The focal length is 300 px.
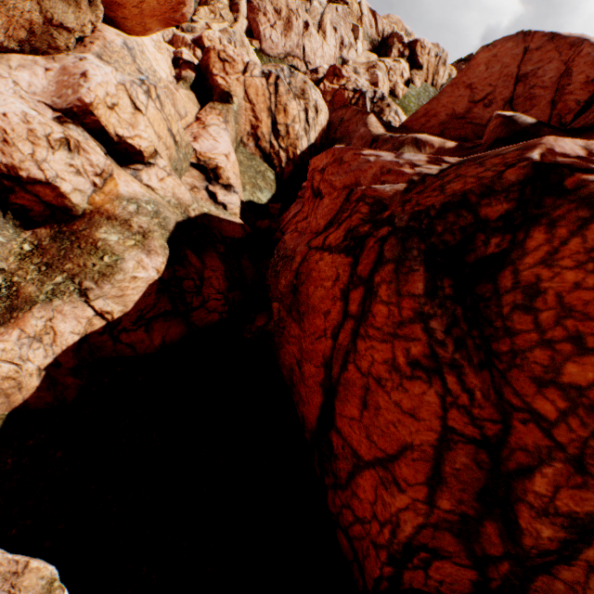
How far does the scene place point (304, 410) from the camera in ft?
37.7

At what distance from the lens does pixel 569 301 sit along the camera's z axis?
590 cm

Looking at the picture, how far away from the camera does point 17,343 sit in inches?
369

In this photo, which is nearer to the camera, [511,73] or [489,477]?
[489,477]

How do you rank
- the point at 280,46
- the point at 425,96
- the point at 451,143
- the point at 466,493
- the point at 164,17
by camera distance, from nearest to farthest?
the point at 466,493 → the point at 164,17 → the point at 451,143 → the point at 280,46 → the point at 425,96

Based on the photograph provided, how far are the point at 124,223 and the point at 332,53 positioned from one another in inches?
1676

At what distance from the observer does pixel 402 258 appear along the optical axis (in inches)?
302

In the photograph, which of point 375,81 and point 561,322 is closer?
point 561,322

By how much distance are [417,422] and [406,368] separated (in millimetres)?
1285

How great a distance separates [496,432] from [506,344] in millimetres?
1898

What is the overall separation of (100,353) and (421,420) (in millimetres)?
11010

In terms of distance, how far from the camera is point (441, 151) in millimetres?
20188

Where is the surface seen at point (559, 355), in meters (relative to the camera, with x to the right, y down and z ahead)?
(5.07, 1.14, 5.75)

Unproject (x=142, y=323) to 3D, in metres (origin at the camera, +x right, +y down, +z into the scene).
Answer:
(-6.20, 1.06, 11.91)

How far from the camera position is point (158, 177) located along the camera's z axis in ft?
48.0

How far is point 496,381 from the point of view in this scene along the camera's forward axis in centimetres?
632

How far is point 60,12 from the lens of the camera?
38.4 ft

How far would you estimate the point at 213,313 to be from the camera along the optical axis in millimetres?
13703

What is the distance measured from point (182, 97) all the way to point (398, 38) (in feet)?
162

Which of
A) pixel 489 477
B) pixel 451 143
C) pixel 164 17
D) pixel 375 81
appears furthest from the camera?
pixel 375 81

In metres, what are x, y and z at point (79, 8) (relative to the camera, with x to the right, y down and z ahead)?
(-8.82, -11.67, 12.03)

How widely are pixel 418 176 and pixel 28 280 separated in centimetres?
1424

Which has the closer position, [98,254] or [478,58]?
[98,254]
